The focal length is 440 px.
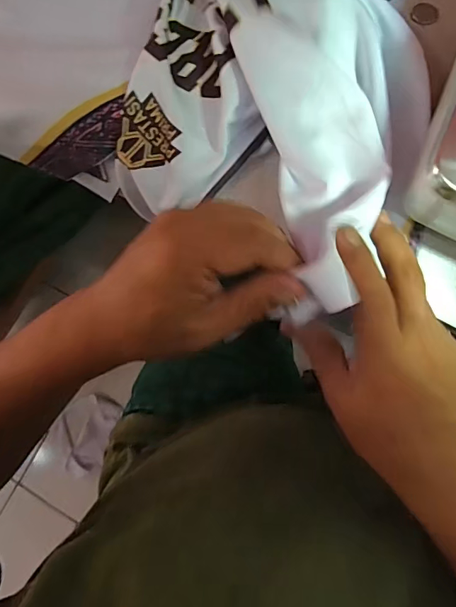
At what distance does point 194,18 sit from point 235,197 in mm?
166

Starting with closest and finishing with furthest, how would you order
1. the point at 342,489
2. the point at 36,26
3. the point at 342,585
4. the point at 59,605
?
the point at 59,605 → the point at 342,585 → the point at 342,489 → the point at 36,26

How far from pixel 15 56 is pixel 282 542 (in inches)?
16.64

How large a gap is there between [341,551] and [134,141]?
31.7cm

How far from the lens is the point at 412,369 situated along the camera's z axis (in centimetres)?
25.1

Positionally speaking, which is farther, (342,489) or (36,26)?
(36,26)

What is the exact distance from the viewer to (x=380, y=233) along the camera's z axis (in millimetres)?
278

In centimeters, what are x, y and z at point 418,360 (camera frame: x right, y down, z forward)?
(10.9, 2.9, 25.3)

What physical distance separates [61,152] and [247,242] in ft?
0.723

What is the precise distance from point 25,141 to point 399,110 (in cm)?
32.6

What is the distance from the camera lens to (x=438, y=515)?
0.281 metres

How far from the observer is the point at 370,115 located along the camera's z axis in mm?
287

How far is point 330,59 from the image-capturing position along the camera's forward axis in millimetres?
295

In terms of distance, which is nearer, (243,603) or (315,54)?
(243,603)

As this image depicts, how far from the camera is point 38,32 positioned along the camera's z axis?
0.372 meters

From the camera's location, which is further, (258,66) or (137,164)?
(137,164)

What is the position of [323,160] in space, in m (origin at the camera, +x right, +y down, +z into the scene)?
(0.068, -0.104, 0.295)

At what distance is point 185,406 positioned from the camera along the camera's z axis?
503 millimetres

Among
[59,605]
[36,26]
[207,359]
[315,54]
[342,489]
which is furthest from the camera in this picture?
[207,359]

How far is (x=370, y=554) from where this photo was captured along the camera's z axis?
0.964 ft

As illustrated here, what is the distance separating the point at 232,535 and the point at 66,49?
40.3 centimetres

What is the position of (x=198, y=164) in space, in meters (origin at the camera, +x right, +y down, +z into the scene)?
(-0.023, -0.116, 0.346)

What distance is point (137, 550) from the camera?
25.6 cm
